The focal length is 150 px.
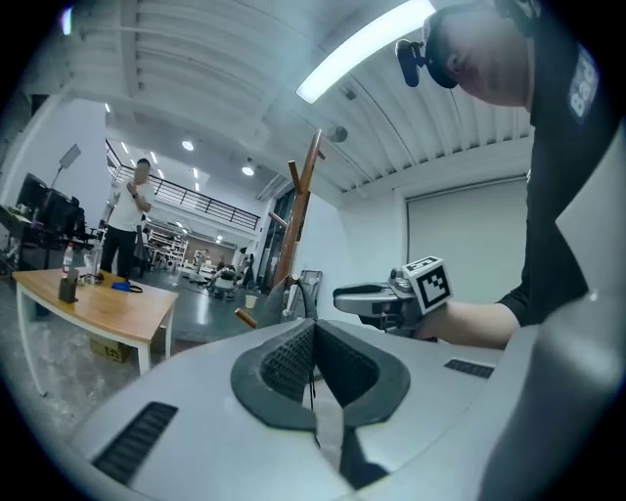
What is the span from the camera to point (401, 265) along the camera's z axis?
1619 mm

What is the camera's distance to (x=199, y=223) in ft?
15.140

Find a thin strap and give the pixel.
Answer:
(312, 390)

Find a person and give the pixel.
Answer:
(126,221)

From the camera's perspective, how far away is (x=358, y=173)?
2.076 m

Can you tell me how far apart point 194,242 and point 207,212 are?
57.55 inches

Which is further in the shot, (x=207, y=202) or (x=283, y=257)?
(x=207, y=202)

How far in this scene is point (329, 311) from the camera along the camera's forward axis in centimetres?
223.1

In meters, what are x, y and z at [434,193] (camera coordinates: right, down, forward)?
(1.625, -0.744, 1.580)

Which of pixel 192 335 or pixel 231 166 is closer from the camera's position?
pixel 192 335

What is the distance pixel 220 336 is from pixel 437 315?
2.131 metres

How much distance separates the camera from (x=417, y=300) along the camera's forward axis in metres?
0.185

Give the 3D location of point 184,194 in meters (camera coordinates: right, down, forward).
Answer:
(-4.549, -1.932, 4.064)

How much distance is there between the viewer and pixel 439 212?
150.8 cm

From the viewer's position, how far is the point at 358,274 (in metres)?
2.041

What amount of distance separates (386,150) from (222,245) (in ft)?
20.899

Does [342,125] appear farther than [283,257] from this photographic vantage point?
Yes

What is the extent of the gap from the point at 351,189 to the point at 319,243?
1169 millimetres

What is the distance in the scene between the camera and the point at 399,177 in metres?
1.789
